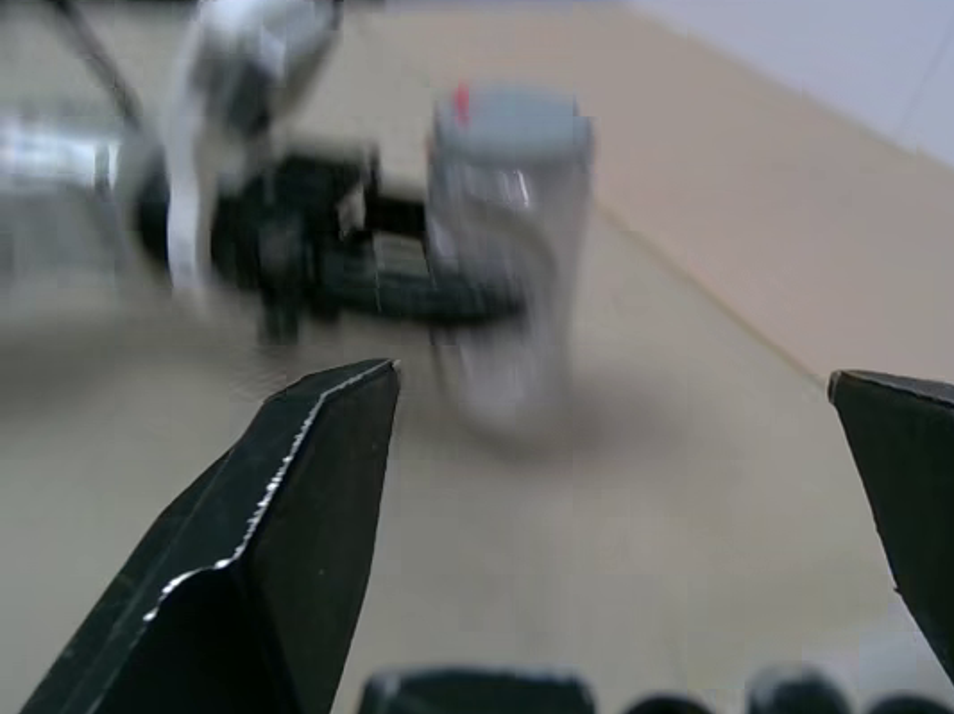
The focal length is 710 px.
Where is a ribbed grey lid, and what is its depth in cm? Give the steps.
Position in the image: (487, 124)
Opposite edges: (435, 125), (589, 125)
Apparent size = 589 - 435 = 154 px
Real size ≈ 5.2 cm
Depth = focal length · real size / apparent size = 710 · 5.2 / 154 = 24.0 cm
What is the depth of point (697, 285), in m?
0.406
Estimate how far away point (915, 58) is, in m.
0.647
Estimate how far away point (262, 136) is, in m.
0.238
